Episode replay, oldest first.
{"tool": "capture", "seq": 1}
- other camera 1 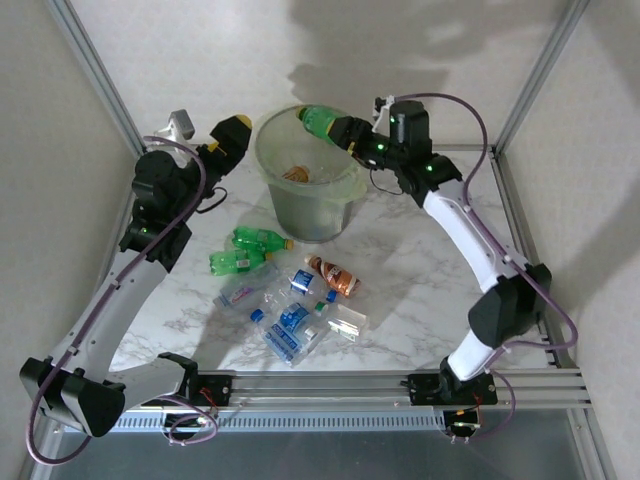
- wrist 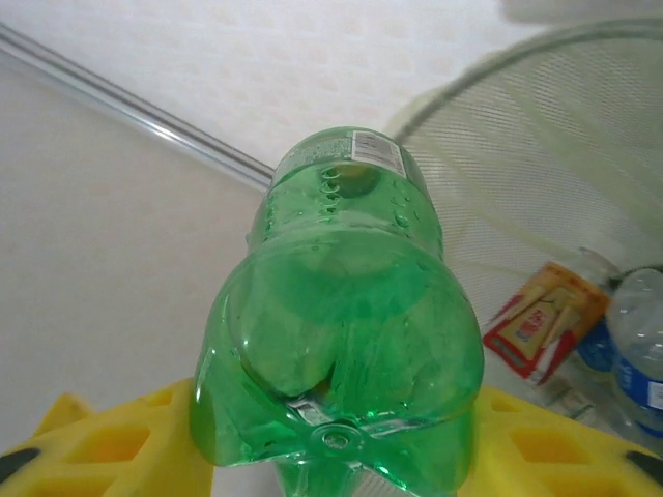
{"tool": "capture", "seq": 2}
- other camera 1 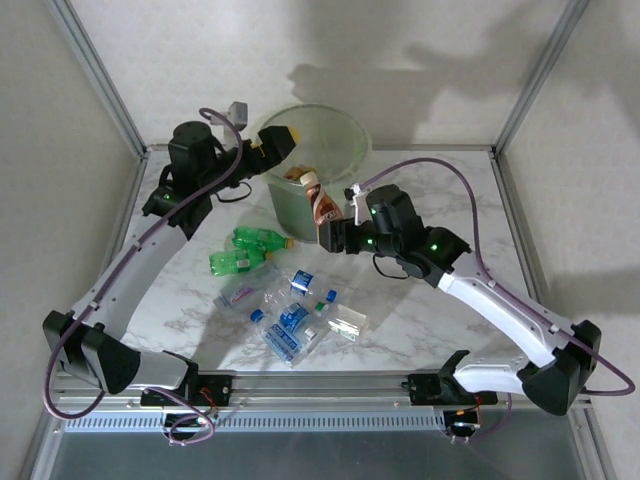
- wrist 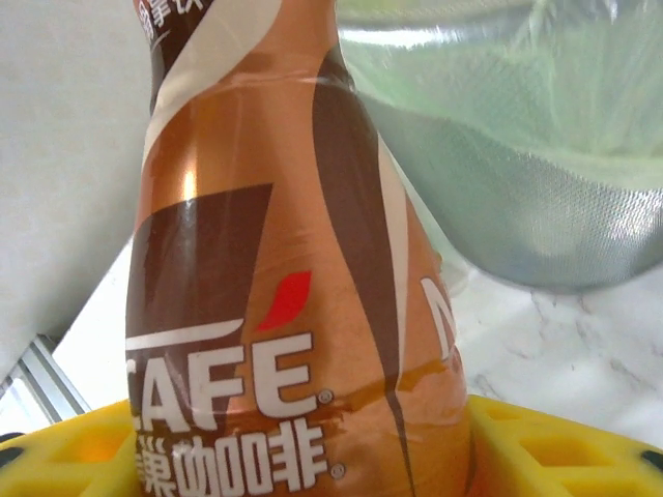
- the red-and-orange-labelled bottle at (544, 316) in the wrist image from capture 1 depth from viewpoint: 318 mm
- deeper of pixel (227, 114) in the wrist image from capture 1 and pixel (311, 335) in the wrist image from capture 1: Pixel (227, 114) in the wrist image from capture 1
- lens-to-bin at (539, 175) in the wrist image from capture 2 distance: 177 mm
